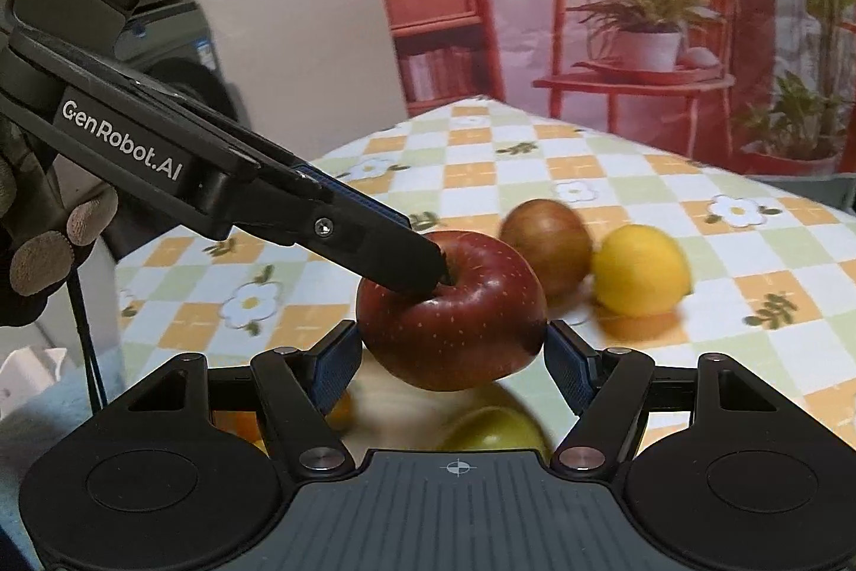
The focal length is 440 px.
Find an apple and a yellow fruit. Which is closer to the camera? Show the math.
Apple: at (478, 328), depth ≈ 12.6 cm
Yellow fruit: at (639, 267), depth ≈ 23.3 cm
Comparison: 12.6 < 23.3
Closer: apple
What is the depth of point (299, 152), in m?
1.354
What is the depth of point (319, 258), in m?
0.367
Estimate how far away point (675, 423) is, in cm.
18.3
